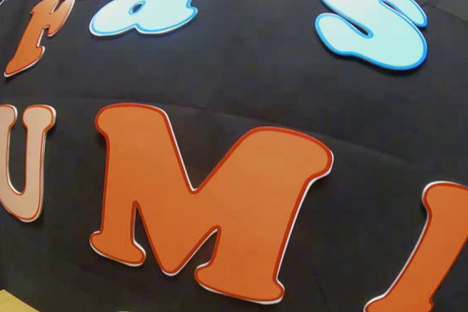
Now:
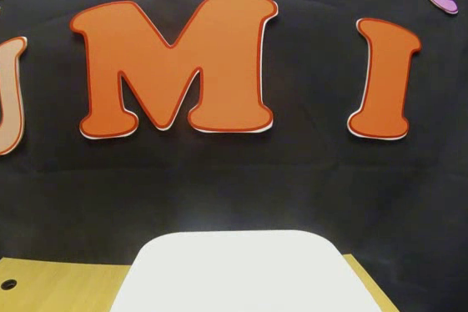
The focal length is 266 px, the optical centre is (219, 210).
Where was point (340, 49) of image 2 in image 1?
[391, 223]
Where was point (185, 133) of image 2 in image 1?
[190, 284]
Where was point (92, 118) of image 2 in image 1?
[102, 235]
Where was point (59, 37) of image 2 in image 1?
[84, 129]
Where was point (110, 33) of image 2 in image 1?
[133, 148]
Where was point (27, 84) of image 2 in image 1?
[49, 169]
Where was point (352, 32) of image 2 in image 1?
[414, 202]
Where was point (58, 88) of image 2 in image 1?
[77, 190]
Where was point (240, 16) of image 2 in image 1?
[283, 169]
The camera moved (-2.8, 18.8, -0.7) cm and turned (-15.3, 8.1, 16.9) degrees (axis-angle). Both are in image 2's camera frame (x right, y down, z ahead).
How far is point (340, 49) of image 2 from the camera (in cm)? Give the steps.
Match in image 1: (391, 223)
Lens distortion: too large to triangulate
Depth ≈ 34.6 cm
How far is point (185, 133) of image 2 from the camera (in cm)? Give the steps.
Match in image 1: (190, 284)
Lens distortion: too large to triangulate
Depth ≈ 44.2 cm
